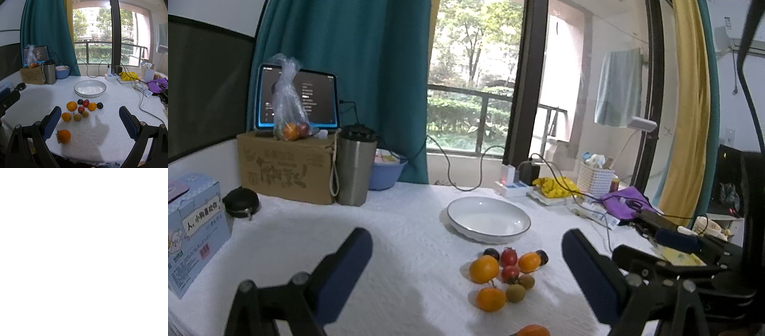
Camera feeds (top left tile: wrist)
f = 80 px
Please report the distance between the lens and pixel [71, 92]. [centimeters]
Roughly 44.2 cm.
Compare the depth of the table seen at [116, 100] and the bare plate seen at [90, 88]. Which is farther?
The bare plate.
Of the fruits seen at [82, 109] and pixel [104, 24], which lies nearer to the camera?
The fruits seen at [82, 109].
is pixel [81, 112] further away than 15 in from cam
No.
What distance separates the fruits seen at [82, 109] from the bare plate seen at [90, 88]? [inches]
Roughly 7.7 in.
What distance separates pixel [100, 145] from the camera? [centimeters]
Roughly 17.4 cm.
